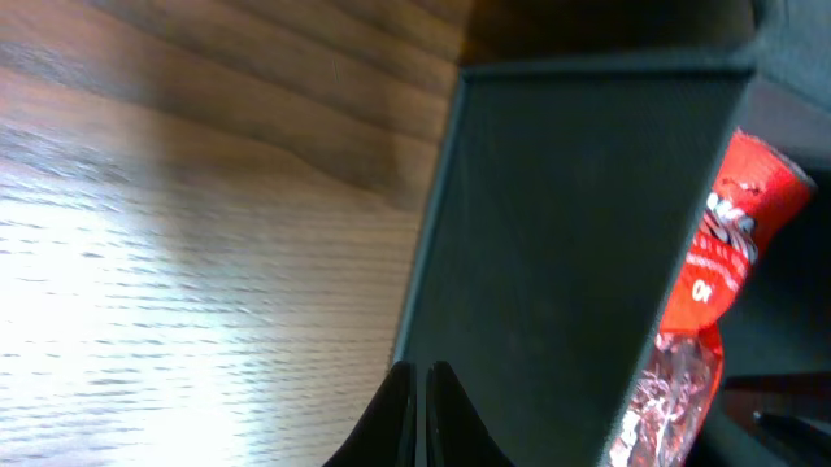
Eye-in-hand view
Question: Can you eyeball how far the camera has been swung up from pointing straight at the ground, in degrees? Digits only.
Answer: 33

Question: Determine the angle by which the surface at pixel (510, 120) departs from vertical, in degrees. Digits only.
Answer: 4

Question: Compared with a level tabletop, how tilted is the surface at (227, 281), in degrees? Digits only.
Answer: 0

